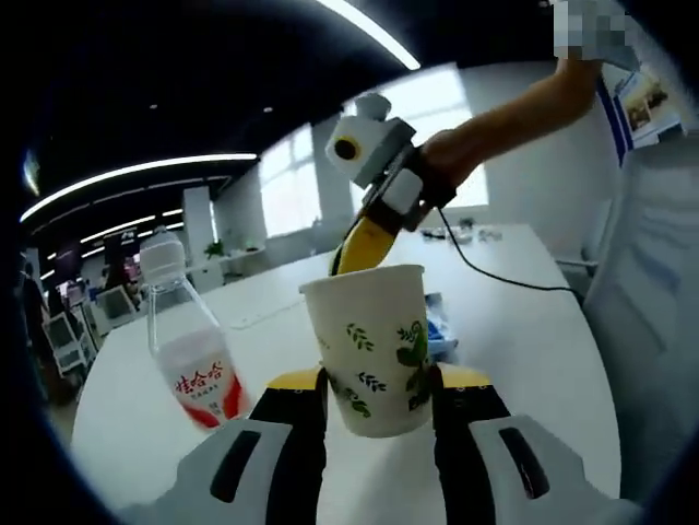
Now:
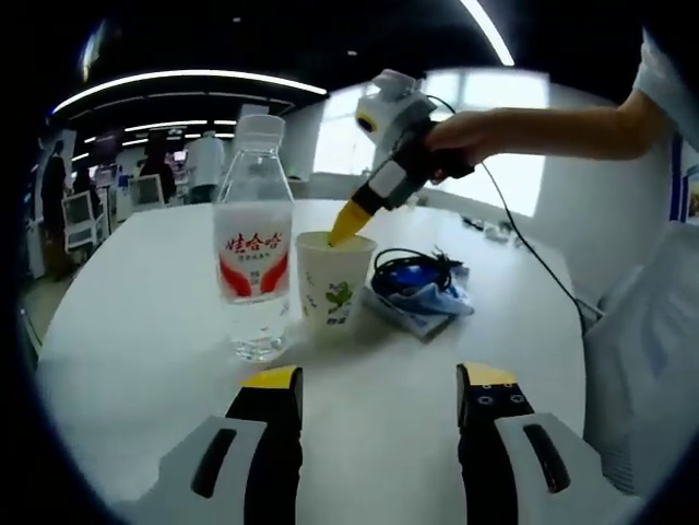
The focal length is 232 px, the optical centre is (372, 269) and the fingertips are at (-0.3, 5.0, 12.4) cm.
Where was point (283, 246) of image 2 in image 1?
[228, 371]
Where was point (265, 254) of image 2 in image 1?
[214, 386]
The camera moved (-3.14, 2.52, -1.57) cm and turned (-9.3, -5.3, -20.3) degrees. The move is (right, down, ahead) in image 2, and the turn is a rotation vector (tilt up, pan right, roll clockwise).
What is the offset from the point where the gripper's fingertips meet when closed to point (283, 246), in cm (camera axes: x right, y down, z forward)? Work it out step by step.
In image 1: (228, 371)
Lens distortion: too large to triangulate
Depth: about 13.9 cm
Right of the camera: about -5.6 cm
Down from the camera: about -1.5 cm
Offset = (right, down, depth) - fingertips = (-5.6, -1.5, 13.9) - (-0.3, 5.0, 12.4) = (-5.3, -6.5, 1.5) cm
Is that point where the fingertips would close? no
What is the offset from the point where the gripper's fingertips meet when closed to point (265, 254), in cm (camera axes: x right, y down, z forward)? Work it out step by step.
In image 1: (214, 386)
Lens distortion: too large to triangulate
Depth: about 13.0 cm
Right of the camera: about -6.5 cm
Down from the camera: about -0.9 cm
Offset = (right, down, depth) - fingertips = (-6.5, -0.9, 13.0) - (-0.3, 5.0, 12.4) = (-6.2, -5.9, 0.6) cm
Is that point where the fingertips would close? no
